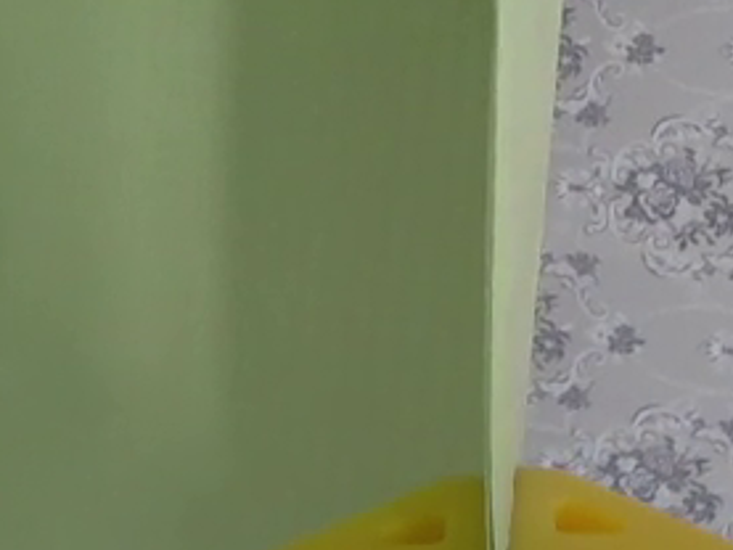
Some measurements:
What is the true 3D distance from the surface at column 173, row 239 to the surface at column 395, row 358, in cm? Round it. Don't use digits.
three centimetres
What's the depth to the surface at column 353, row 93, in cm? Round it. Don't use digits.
eleven centimetres
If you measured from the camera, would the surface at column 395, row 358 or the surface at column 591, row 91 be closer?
the surface at column 395, row 358
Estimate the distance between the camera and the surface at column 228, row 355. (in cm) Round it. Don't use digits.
twelve centimetres
